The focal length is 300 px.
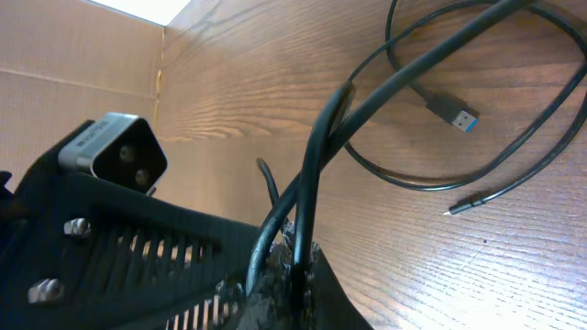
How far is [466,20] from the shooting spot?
0.233 metres

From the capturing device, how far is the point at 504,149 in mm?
207

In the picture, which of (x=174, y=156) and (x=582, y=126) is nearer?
(x=582, y=126)

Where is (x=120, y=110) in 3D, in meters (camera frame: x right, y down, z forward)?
(-0.468, -0.146, 0.812)

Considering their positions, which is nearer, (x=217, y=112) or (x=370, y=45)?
(x=370, y=45)

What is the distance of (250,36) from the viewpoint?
1.593 ft

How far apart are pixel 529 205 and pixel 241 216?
36.5cm

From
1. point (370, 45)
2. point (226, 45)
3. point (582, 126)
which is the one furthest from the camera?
point (226, 45)

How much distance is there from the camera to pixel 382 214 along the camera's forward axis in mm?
278

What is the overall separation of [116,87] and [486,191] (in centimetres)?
88.1

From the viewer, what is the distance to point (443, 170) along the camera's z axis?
23.8cm

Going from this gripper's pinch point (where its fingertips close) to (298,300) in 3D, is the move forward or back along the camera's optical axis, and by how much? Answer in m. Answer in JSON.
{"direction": "back", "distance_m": 0.029}

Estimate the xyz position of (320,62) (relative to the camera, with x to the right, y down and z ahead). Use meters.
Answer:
(0.036, -0.121, 0.356)

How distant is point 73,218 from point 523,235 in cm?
24.8

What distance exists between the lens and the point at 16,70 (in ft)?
2.187

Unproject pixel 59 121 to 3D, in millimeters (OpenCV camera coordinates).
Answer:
(-571, -104, 725)

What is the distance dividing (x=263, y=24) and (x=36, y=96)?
607mm

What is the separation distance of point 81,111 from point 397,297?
839 mm

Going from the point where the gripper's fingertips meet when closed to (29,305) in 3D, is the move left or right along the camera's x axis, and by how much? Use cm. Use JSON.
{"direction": "left", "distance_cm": 7.1}

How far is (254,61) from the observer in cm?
47.2

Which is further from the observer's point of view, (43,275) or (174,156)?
(174,156)

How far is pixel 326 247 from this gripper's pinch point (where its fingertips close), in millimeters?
243

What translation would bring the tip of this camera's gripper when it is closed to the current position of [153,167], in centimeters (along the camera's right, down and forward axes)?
(-8.0, -3.3, 7.8)

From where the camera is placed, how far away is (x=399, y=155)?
0.880ft

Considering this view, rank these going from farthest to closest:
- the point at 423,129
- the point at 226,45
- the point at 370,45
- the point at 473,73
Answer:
1. the point at 226,45
2. the point at 370,45
3. the point at 423,129
4. the point at 473,73

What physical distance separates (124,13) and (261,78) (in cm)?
60.1

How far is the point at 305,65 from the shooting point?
14.78 inches
